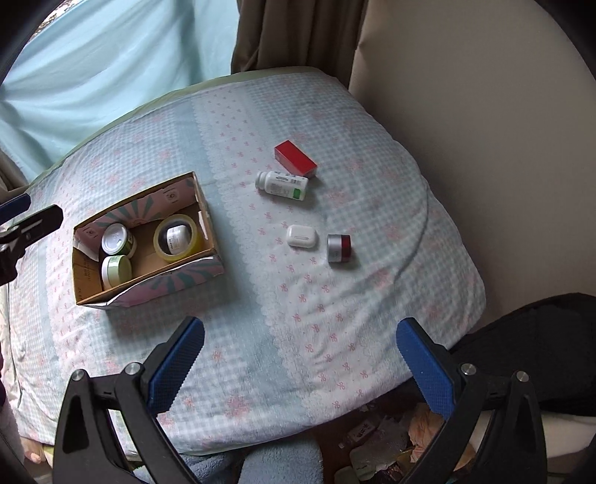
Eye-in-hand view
distance from the green jar seen at x=116, y=270 to the earbud case seen at x=302, y=236 ... 365 mm
the tape roll seen at x=178, y=238 vs the earbud case seen at x=302, y=236 closest ... The tape roll
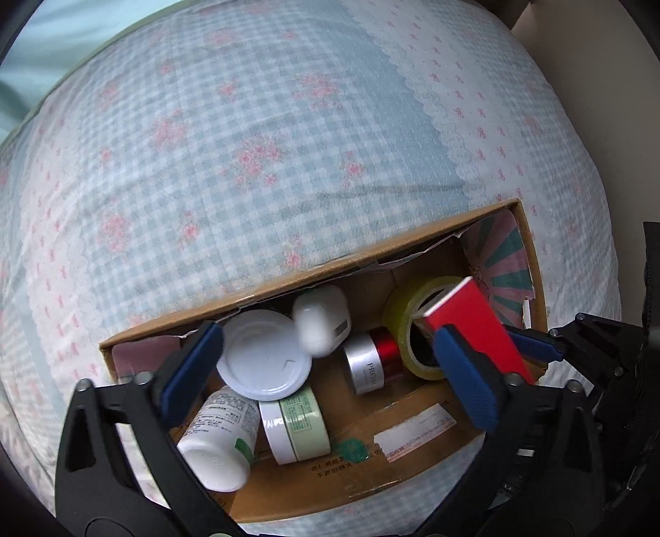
distance from the white earbud case seen at x=322, y=326 to the green jar seen at x=301, y=425 ... 75 mm
the white bottle seen at x=218, y=442 vs the green jar seen at x=301, y=425 closest ... The white bottle
